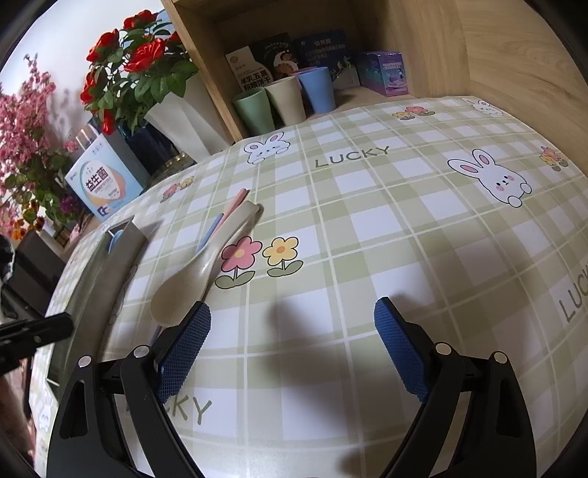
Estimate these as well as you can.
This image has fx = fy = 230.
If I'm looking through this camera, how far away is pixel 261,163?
31.0 cm.

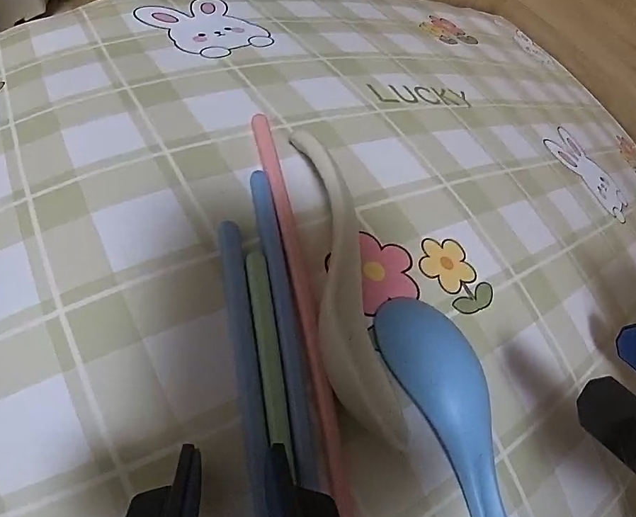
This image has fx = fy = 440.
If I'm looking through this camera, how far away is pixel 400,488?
13.5 cm.

